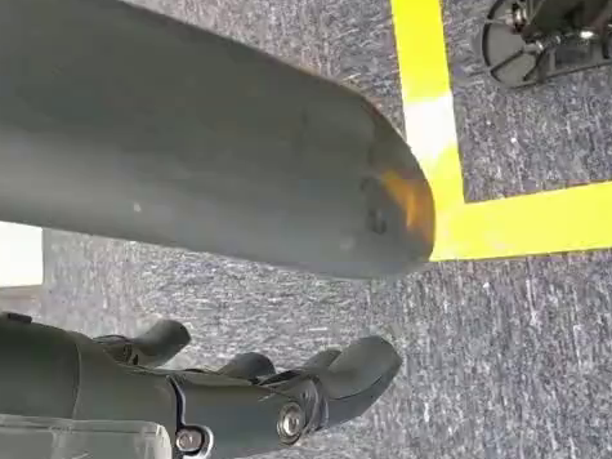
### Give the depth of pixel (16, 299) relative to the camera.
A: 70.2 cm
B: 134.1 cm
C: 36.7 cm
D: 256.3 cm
B

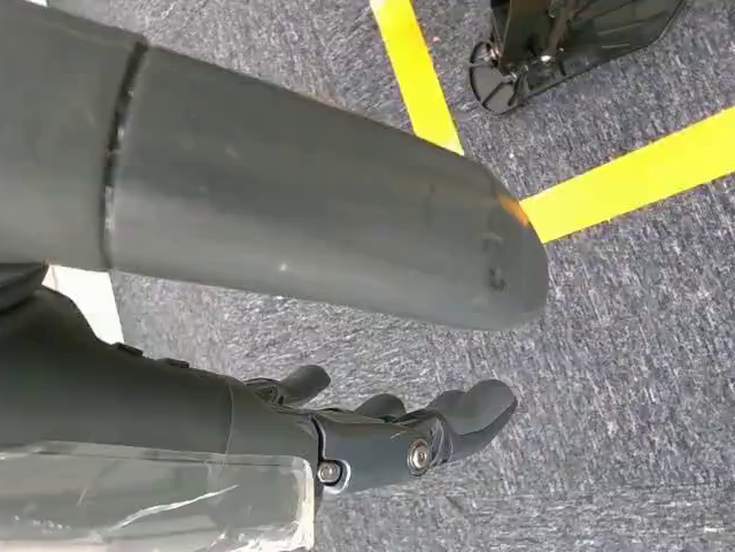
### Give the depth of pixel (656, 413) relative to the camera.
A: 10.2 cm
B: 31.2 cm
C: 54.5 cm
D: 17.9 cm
C

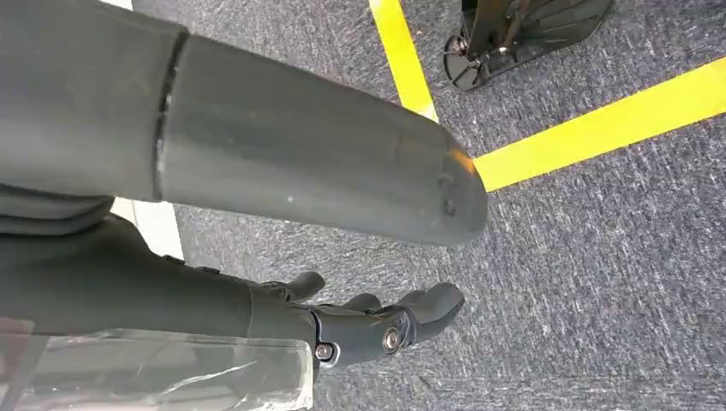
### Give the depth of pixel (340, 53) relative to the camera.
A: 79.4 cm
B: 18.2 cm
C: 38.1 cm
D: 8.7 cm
A

